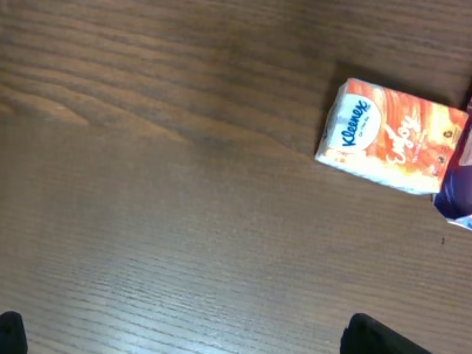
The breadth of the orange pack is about 76 millimetres.
